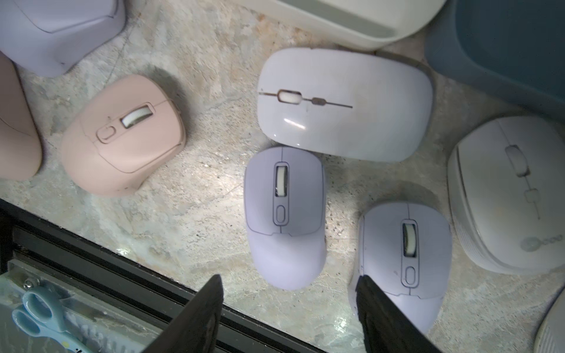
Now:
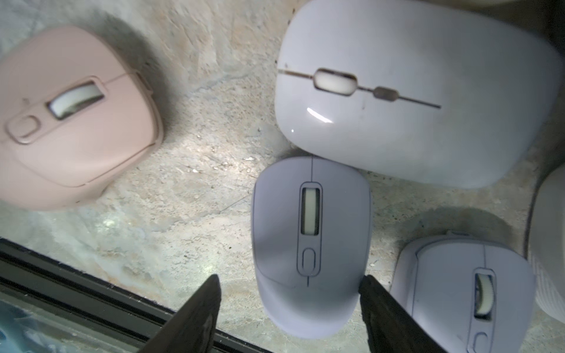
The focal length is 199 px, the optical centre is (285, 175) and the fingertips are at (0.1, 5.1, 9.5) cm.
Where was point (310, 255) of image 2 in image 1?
[281, 210]
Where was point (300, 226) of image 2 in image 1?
[274, 191]
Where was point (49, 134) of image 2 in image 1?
[120, 137]
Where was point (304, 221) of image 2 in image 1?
[277, 188]
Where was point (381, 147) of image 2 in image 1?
[322, 135]
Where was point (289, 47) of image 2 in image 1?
[263, 78]
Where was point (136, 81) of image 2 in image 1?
[171, 105]
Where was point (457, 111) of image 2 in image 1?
[364, 109]
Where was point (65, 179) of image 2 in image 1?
[124, 167]
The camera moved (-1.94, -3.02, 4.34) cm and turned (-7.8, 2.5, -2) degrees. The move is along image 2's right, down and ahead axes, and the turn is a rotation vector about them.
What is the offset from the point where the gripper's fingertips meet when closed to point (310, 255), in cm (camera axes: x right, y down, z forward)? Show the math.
Match in image 1: (281, 210)
Lens distortion: small
With the camera's turn undone = (281, 210) rotated by (7.8, -2.5, 2) degrees = (272, 182)
Parallax in y = 182 - 255 = -73 px
Pixels from centre = 182 - 175 = 7 px
Depth = (focal length * move down - pixels from centre * move ahead) / parallax = (199 * (-3.02) - 7 * 4.34) / (-73) = (-600.98 - 30.38) / (-73) = -631.36 / (-73) = 8.6 cm
Right of the camera ≈ 1.1 cm
Down from the camera ≈ 3.2 cm
From the fingertips = (right, down, depth) - fingertips = (1.1, 3.2, 8.6) - (0.1, 5.1, 9.5) = (1.0, -1.9, -0.9) cm
Between the fingers? no
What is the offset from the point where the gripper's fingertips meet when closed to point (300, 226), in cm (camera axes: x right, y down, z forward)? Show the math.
Match in image 1: (274, 191)
Lens distortion: small
With the camera's turn undone = (274, 191) rotated by (7.8, -2.5, 2) degrees = (265, 163)
Parallax in y = 163 - 226 = -63 px
Pixels from centre = 163 - 175 = -12 px
Depth = (focal length * move down - pixels from centre * move ahead) / parallax = (199 * (-3.02) - (-12) * 4.34) / (-63) = (-600.98 - (-52.08)) / (-63) = -548.9 / (-63) = 8.7 cm
Right of the camera = (x - centre x) * depth / focal length = (300 - 285) * 8.7 / 199 = 0.7 cm
Down from the camera = (y - centre y) * depth / focal length = (226 - 175) * 8.7 / 199 = 2.2 cm
From the fingertips = (right, down, depth) - fingertips = (0.7, 2.2, 8.7) - (0.1, 5.1, 9.5) = (0.6, -2.9, -0.8) cm
Between the fingers? no
